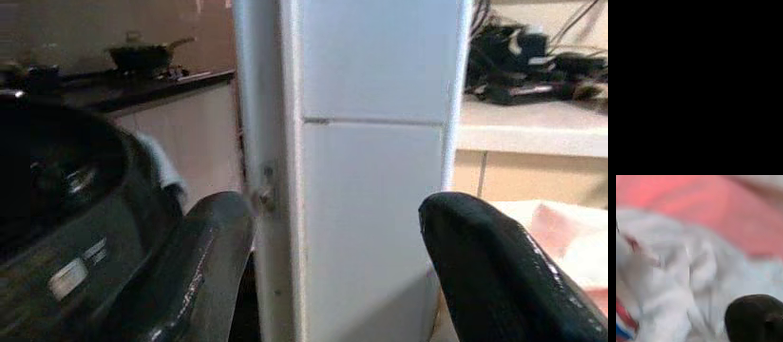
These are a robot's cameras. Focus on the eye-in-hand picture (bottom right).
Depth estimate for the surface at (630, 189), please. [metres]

Approx. 0.261 metres

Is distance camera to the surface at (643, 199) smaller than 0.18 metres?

No

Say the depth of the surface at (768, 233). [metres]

Approx. 0.294 metres

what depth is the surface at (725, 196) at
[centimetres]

Approx. 29.5 centimetres

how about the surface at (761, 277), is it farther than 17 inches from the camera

No

